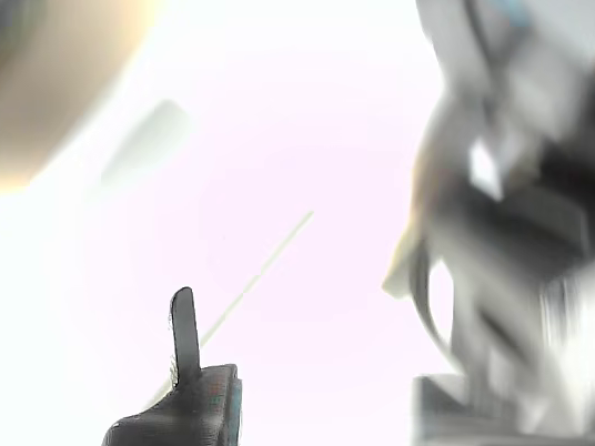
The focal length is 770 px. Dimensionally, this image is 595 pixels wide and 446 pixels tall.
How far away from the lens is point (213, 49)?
0.529 feet

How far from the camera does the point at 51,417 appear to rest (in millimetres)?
192

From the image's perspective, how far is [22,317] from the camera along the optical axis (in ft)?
0.56

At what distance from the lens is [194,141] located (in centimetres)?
17.4

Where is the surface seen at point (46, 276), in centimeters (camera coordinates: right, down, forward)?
(-5.8, 1.2, 16.8)

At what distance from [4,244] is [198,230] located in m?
0.05

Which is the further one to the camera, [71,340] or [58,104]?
[71,340]

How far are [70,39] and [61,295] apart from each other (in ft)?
0.22

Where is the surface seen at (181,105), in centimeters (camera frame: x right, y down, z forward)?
(-2.5, -2.6, 16.5)

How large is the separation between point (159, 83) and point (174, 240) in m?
0.05

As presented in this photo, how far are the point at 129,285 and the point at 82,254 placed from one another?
0.02 m

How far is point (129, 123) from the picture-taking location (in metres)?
0.16

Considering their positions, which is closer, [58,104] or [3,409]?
[58,104]

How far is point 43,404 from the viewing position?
0.620 feet

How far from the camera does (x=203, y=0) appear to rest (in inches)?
5.93

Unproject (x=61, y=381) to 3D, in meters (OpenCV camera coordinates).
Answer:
(-0.063, 0.042, 0.190)

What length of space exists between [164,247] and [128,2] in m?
0.07

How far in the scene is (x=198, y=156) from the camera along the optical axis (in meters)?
0.18

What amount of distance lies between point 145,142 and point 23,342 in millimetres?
58

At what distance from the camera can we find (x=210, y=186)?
18.6 cm
